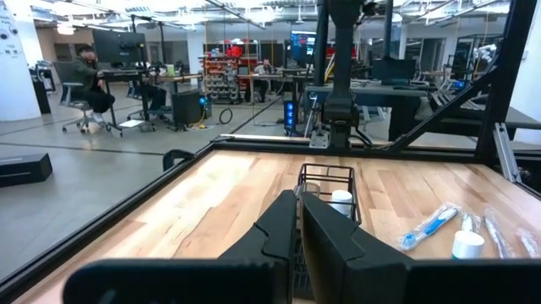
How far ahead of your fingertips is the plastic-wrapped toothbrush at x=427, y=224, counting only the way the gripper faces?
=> Approx. 10 inches.
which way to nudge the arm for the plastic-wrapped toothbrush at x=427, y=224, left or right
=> Right.
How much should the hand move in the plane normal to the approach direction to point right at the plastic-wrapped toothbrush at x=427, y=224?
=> Right: 9 inches, down: 7 inches.
